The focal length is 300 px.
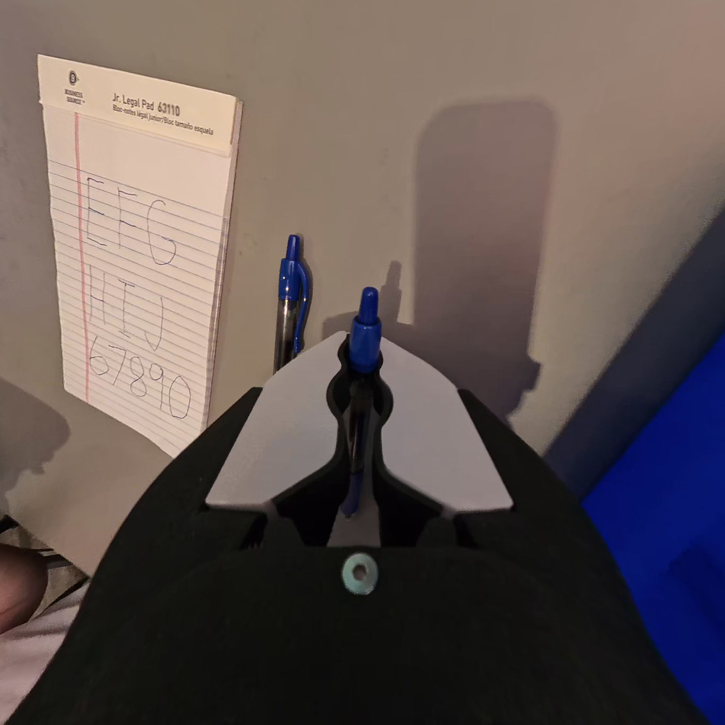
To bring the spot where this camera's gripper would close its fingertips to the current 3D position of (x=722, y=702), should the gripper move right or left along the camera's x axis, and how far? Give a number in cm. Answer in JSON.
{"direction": "right", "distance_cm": 6.7}

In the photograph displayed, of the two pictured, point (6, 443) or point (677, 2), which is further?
point (6, 443)

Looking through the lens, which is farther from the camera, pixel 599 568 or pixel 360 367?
pixel 360 367

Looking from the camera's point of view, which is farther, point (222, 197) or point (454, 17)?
point (222, 197)

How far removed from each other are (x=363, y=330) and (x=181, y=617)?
7.8 centimetres

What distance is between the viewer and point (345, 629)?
0.043 meters

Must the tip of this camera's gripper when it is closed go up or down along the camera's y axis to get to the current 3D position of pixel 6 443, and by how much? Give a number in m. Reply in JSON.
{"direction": "down", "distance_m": 0.088}

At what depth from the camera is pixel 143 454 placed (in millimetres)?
228

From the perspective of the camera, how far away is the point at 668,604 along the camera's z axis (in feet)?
0.245

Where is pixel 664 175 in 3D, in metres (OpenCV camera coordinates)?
(0.098, -0.061, 0.099)

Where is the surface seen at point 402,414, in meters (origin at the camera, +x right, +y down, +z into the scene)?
(0.011, 0.014, 0.085)

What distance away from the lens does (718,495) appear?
0.251 feet

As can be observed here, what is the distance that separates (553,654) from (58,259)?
0.962ft

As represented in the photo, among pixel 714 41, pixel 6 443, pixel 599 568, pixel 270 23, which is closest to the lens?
pixel 599 568

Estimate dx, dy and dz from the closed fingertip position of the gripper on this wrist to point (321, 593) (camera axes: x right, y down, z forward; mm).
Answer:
(-6, 45, -96)

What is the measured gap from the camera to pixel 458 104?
0.111 meters

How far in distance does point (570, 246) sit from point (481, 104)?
0.060 meters

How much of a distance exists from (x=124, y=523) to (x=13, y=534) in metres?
1.032

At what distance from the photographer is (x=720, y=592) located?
6.5 centimetres

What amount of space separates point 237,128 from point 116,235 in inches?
3.90

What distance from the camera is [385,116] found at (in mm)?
120

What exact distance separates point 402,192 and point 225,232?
0.298 ft

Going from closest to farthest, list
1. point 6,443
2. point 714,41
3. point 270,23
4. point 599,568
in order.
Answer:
1. point 599,568
2. point 714,41
3. point 270,23
4. point 6,443

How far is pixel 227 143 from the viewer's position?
0.140 metres

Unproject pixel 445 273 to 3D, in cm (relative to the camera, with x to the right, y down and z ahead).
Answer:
(3.5, -3.7, 12.8)

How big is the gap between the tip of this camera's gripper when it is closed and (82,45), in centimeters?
20.6

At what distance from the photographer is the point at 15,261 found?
215 mm
